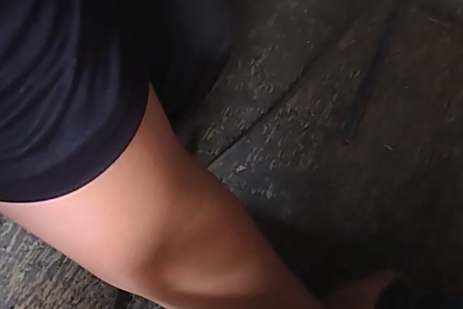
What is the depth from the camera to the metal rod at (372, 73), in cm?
65.8
